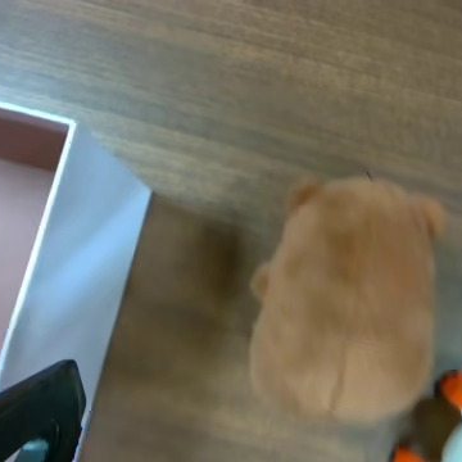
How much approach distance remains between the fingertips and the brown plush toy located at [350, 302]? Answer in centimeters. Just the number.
5.0

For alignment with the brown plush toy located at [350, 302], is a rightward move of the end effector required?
yes

